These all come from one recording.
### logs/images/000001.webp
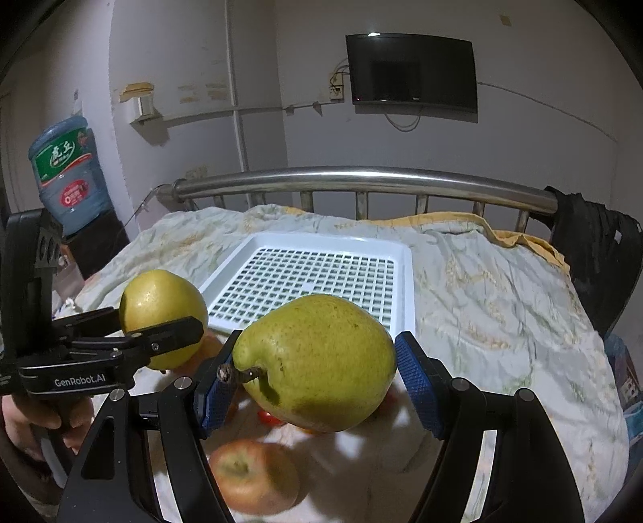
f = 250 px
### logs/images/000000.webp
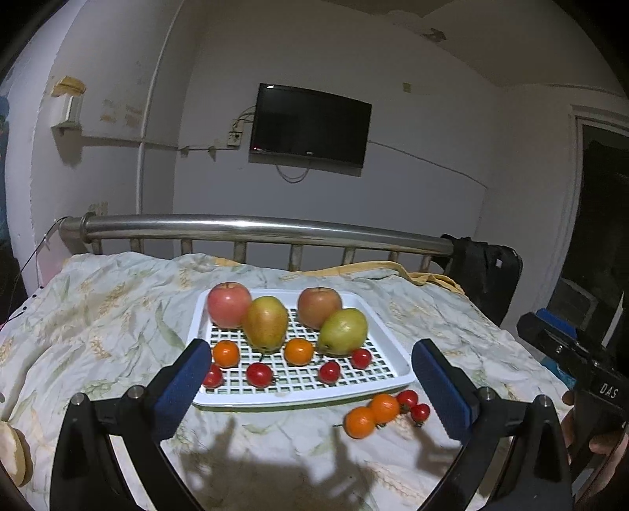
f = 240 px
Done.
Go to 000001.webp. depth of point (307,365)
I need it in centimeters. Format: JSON {"value_cm": 7.9}
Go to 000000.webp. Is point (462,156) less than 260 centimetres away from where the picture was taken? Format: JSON {"value": true}
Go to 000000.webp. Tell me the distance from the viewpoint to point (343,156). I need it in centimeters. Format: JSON {"value_cm": 145.1}
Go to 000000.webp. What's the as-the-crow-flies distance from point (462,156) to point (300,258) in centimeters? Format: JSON {"value_cm": 200.9}
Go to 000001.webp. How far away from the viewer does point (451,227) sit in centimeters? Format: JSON {"value_cm": 49.4}
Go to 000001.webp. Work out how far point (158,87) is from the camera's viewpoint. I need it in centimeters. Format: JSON {"value_cm": 56.0}
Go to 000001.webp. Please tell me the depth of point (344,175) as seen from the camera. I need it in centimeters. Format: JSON {"value_cm": 53.3}
